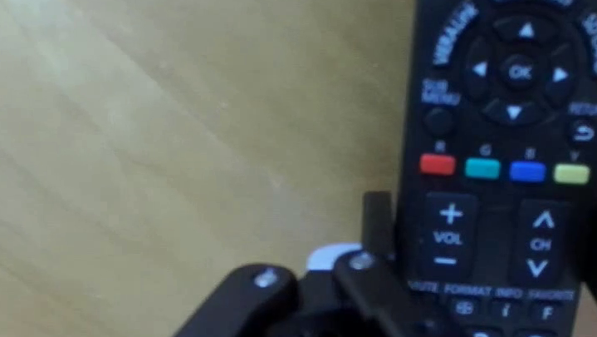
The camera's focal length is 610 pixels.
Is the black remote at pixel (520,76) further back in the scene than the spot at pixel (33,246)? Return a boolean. False
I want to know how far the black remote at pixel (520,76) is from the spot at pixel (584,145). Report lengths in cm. The 3D distance between the black remote at pixel (520,76) and the spot at pixel (584,145) comes to 2.3 centimetres.
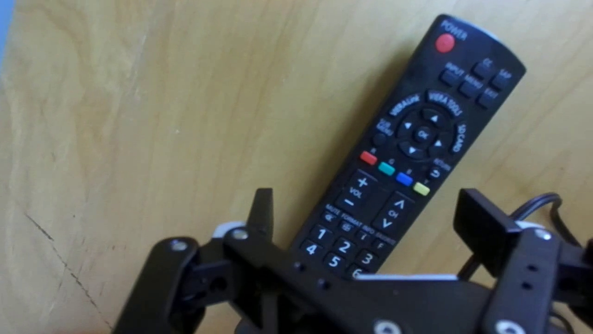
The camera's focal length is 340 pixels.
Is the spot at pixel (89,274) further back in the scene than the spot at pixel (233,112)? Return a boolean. True
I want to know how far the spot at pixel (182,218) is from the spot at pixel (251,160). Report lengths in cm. The 3D distance between the spot at pixel (182,218) and the spot at pixel (251,160) comes to 5.9 centimetres.
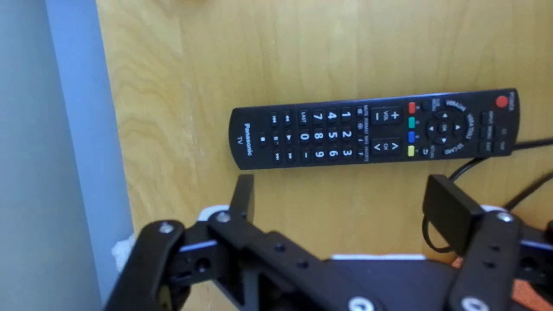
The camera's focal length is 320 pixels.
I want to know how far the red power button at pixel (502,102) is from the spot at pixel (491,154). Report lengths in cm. The 3D distance between the red power button at pixel (502,102) and the spot at pixel (491,154) comes to 3.9 centimetres.
